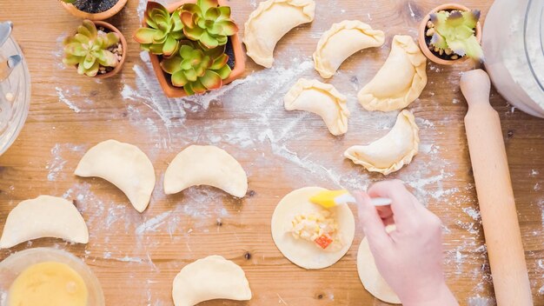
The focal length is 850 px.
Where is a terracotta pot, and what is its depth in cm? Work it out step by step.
Position in the image: (122, 44)
Edge pixels: (110, 24), (114, 75)
Apparent span = √((114 − 110)² + (75 − 24)²) = 51 px
Real span ≈ 6.6 cm
Depth = focal length × real span ÷ apparent span = 850 × 6.6 ÷ 51 = 110.0 cm
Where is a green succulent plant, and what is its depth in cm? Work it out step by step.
Position in the image: (197, 68)
Edge pixels: (161, 66), (229, 68)
Apparent span = √((229 − 161)² + (68 − 66)²) = 68 px
Real span ≈ 8.5 cm
Depth = focal length × real span ÷ apparent span = 850 × 8.5 ÷ 68 = 106.2 cm
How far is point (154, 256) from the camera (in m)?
1.122
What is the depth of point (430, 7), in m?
1.130
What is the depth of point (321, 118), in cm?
113.1
